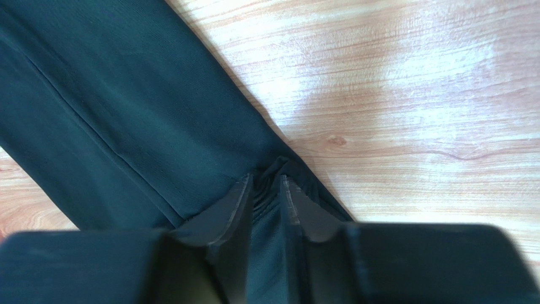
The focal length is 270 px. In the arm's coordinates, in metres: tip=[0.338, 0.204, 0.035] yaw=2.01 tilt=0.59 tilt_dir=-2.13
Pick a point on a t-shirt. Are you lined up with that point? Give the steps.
T-shirt: pixel (126, 114)
Where the gripper would land: (274, 170)
Error right in the image ≈ -0.104 m
Error up in the image ≈ 0.027 m
Image right, in the arm's axes = (cos(yaw), sin(yaw)) = (cos(2.01), sin(2.01)) = (-0.425, 0.905)
Image up, in the arm's axes = (-sin(yaw), cos(yaw)) = (-0.905, -0.425)
Move = error right × image right + error up × image up = -0.104 × (-0.425, 0.905) + 0.027 × (-0.905, -0.425) = (0.020, -0.106) m
Target = tip + move = (0.338, 0.204) + (0.020, -0.106) = (0.358, 0.098) m
Distance to move = √(0.020² + (-0.106)²) = 0.108 m
Lined up (within 0.02 m)? 0.108 ≥ 0.02, so no
